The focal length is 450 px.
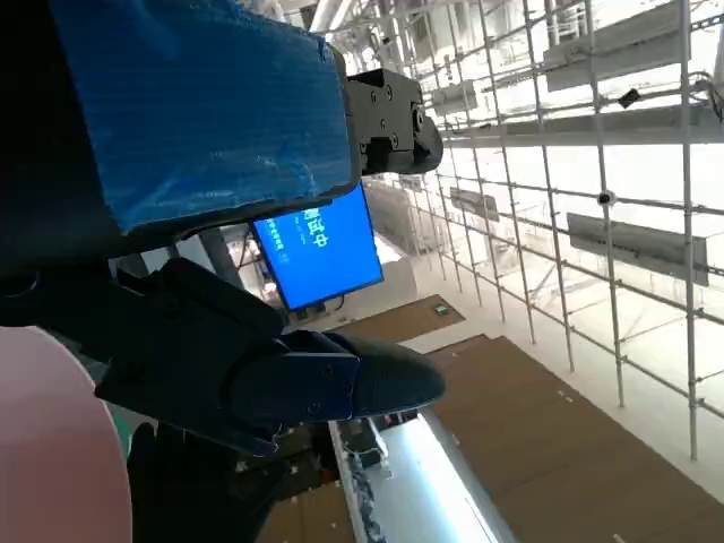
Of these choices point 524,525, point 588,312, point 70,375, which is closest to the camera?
point 70,375

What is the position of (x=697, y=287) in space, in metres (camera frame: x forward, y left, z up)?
(2.370, -1.818, -0.073)

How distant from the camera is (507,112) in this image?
3.396 metres

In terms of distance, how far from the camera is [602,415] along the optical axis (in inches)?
102.61

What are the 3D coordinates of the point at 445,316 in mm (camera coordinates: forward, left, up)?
(4302, -818, -405)

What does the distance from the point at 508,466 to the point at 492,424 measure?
340 millimetres

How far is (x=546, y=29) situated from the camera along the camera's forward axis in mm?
2748

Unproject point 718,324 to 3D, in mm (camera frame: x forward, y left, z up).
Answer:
(2301, -1877, -261)

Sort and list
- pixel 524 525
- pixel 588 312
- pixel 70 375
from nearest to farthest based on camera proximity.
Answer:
1. pixel 70 375
2. pixel 524 525
3. pixel 588 312

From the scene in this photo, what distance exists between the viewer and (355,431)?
271.2 centimetres

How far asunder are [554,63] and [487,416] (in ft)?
7.395

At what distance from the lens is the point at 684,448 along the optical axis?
7.666 ft

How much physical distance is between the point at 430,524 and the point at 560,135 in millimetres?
2513

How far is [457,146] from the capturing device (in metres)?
4.231

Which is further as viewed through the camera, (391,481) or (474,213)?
(474,213)

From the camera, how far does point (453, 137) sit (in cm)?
425.6

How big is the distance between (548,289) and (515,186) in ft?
2.936

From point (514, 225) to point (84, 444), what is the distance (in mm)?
3851

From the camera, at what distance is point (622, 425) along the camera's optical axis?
2535mm

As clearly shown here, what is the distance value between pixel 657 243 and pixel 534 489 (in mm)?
1528

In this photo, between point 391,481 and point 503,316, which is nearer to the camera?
point 391,481

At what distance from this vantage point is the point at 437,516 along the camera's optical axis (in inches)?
91.73

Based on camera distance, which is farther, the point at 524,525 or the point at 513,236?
the point at 513,236
